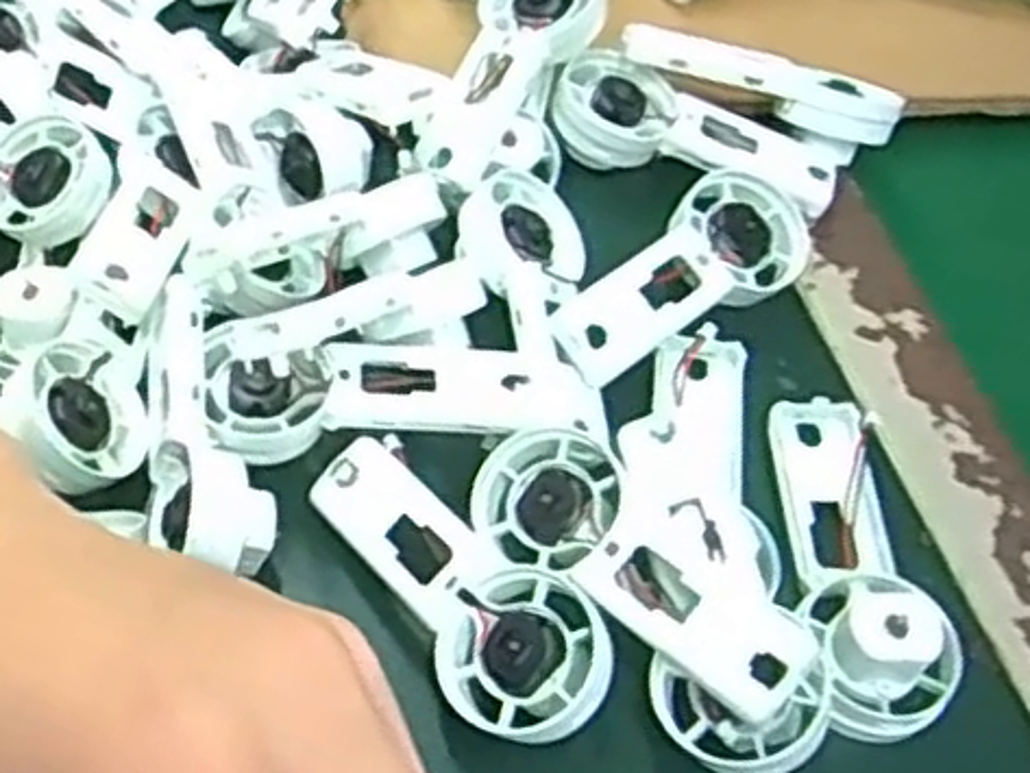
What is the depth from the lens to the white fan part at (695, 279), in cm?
39.6
